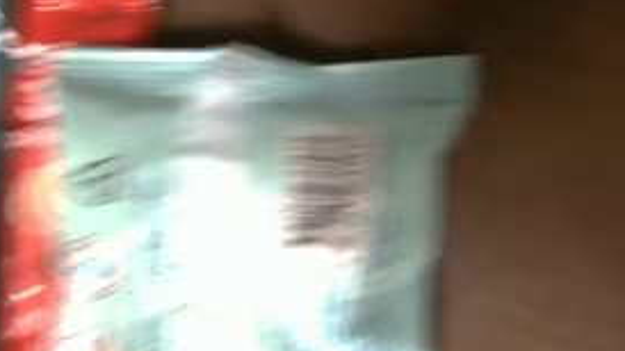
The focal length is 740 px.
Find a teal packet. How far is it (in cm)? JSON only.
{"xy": [256, 158], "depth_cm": 15.9}
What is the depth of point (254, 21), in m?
0.17
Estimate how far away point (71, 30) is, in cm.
16.8
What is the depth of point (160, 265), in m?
0.17
